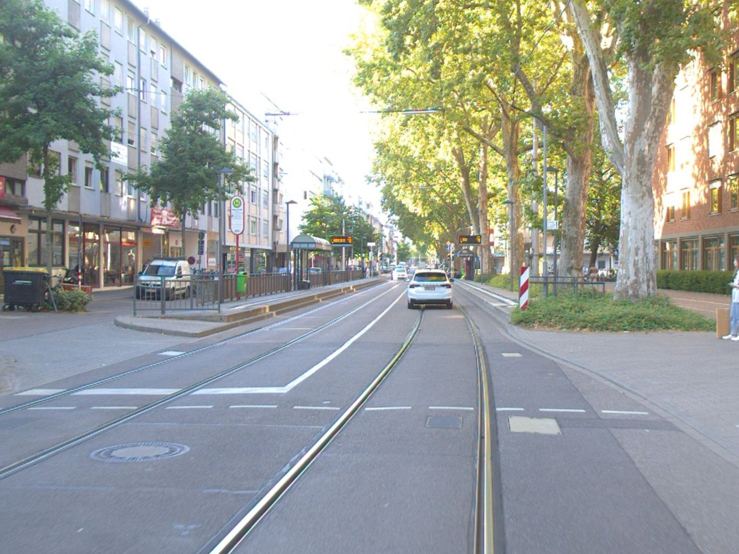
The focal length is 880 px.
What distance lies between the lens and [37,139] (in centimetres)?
2735

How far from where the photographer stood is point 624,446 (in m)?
7.63

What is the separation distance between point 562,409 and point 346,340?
9360 millimetres

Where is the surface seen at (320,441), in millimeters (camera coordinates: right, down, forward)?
(-427, 1402, 7963)

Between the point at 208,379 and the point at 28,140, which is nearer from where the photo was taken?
the point at 208,379

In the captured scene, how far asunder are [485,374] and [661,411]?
12.1 feet

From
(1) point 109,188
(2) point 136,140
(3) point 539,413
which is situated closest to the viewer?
(3) point 539,413

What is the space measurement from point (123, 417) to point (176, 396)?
4.92 feet

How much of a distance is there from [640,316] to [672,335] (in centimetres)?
139

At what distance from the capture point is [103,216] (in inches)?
1816

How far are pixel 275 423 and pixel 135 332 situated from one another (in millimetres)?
12148

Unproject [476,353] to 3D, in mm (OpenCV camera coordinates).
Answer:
(1939, 1319, 15768)

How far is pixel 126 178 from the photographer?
1729 inches

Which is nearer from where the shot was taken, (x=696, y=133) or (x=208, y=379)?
(x=208, y=379)

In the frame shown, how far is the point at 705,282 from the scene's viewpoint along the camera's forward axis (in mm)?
44329

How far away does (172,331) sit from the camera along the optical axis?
64.6ft

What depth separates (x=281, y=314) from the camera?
94.2ft

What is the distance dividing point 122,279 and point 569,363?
38.6m

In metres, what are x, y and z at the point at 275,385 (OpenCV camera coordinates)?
(-1.22, 1.35, 11.67)

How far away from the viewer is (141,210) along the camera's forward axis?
170 ft

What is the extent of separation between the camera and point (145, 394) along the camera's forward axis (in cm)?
1111

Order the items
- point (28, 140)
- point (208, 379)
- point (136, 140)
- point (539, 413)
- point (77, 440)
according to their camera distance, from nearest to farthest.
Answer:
point (77, 440)
point (539, 413)
point (208, 379)
point (28, 140)
point (136, 140)
